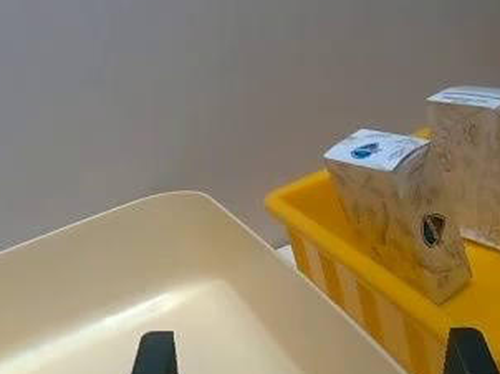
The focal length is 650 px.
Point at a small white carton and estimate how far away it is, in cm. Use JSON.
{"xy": [384, 174], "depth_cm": 34.6}
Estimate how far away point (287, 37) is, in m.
0.479
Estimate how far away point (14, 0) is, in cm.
40.3
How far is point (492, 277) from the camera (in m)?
0.406
